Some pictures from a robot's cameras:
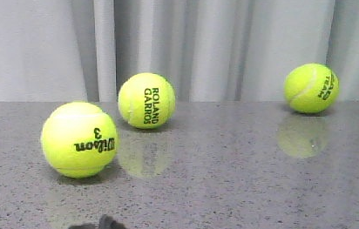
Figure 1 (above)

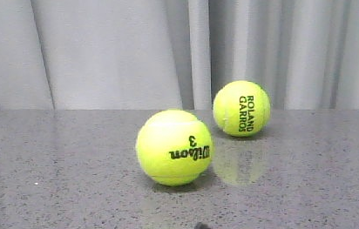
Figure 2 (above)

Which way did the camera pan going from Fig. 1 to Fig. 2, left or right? left
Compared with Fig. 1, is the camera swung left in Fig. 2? yes
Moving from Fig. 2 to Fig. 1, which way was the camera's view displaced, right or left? right
